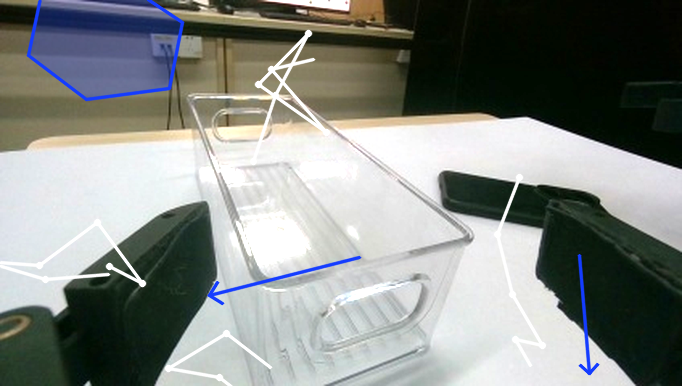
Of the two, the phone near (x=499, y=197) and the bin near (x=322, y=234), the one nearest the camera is the bin.
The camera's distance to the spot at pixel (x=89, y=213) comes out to 269 mm.
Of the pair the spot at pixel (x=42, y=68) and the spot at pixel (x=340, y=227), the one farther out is the spot at pixel (x=42, y=68).
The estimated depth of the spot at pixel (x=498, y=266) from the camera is 261 mm.
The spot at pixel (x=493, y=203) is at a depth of 330 mm.
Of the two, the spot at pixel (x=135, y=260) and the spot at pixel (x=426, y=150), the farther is the spot at pixel (x=426, y=150).
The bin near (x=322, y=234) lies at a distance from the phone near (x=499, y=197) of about 186 mm.
